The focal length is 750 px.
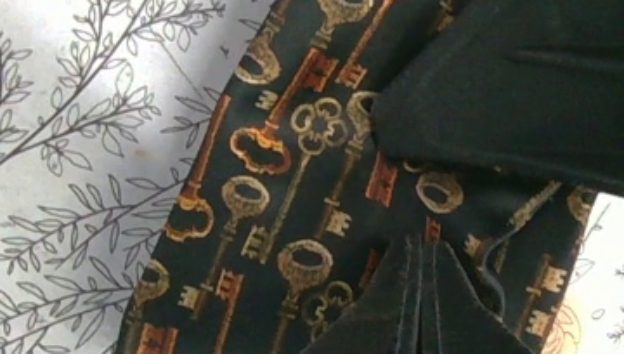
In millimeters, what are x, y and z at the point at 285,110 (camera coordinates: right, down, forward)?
(-5, -13, 145)

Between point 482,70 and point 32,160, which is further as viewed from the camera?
point 32,160

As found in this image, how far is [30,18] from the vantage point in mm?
166

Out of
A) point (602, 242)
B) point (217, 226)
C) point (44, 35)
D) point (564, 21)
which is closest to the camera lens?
point (564, 21)

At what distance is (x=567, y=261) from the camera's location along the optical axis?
0.149 meters

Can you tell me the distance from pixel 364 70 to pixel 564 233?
0.052 meters

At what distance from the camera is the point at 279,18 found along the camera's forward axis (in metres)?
0.143

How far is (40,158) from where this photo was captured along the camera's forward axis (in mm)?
169

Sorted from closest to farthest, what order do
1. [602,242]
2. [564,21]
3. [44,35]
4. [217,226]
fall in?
[564,21] → [217,226] → [44,35] → [602,242]

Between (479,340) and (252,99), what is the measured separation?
7.2 centimetres

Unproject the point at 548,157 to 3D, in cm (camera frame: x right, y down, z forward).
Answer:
(4.3, -0.4, 13.1)

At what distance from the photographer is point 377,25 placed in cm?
14.2

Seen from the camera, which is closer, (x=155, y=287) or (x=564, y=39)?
(x=564, y=39)

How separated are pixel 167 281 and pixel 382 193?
0.145ft

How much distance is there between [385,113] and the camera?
0.144 m

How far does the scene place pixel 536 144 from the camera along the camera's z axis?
133 millimetres

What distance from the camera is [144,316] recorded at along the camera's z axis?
0.493 ft

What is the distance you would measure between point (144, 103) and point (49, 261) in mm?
39

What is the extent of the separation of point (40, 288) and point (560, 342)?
0.447ft

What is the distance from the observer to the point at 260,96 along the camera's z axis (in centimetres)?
14.5

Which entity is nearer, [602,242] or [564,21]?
[564,21]

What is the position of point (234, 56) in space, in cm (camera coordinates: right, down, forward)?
(-1.7, -2.8, 17.8)

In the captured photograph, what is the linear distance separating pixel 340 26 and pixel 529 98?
38 millimetres
